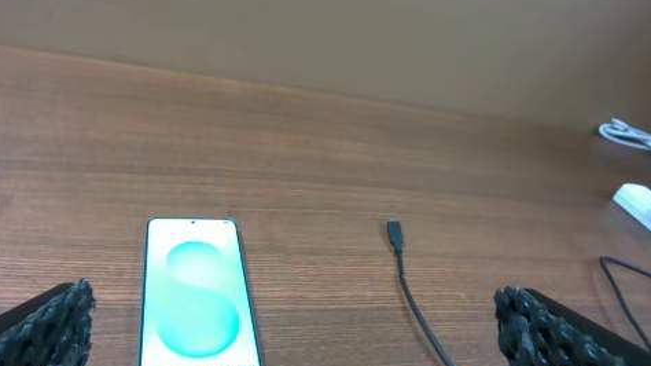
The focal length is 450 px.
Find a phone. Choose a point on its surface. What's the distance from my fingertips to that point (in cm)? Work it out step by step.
Where the fingertips would meet: pixel (298, 308), depth ≈ 9.5 cm
Phone: pixel (199, 343), depth ≈ 26.2 cm
Ahead = object depth - fingertip depth = 26.2 - 9.5 = 16.7 cm
Right of the fingertips ≈ -6.0 cm
Down from the fingertips ≈ 8.0 cm
Distance = sqrt(ahead^2 + right^2 + down^2) = sqrt(16.7^2 + (-6.0)^2 + 8.0^2) = 19.5 cm
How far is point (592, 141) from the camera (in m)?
0.785
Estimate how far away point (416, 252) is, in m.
0.399
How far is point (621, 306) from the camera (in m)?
0.407
